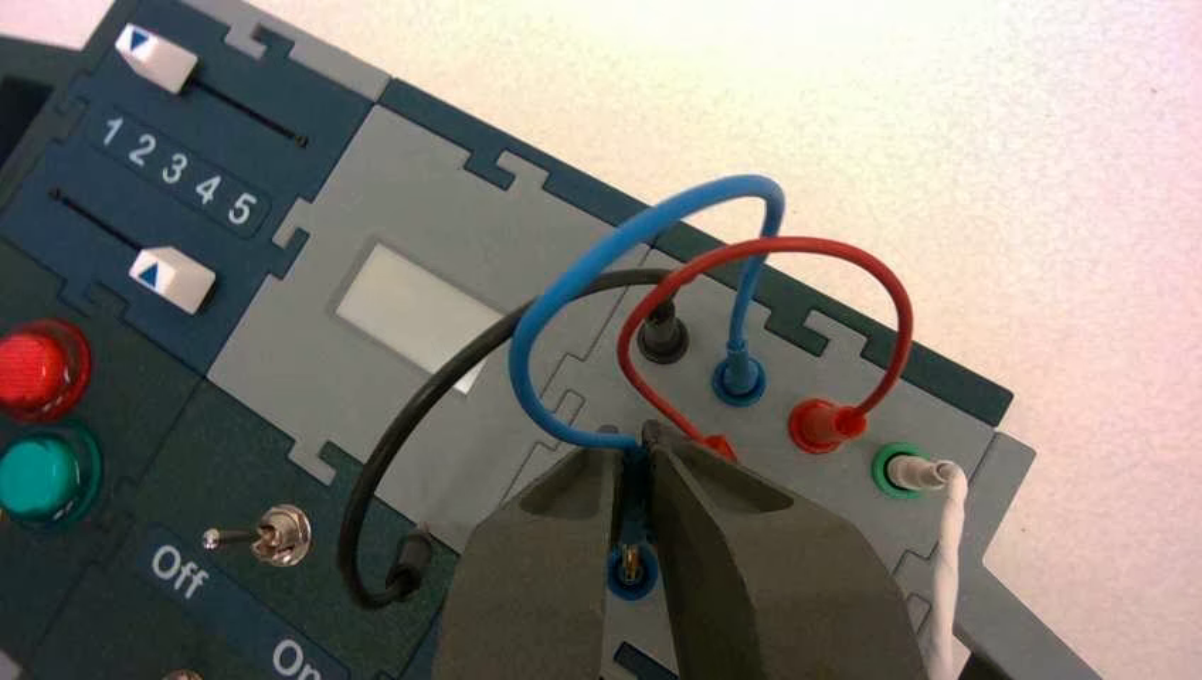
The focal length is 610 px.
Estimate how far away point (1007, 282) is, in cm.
23.5
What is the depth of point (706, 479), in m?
0.105
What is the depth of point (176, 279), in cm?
17.3
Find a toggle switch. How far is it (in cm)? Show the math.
Pixel: (275, 537)
Edge pixels: (204, 536), (312, 536)
Size in the image = 312 - 204 = 108 px
Physical size: about 2.7 cm
Distance = focal length * physical size / size in the image = 610 * 2.7 / 108 = 15.2 cm
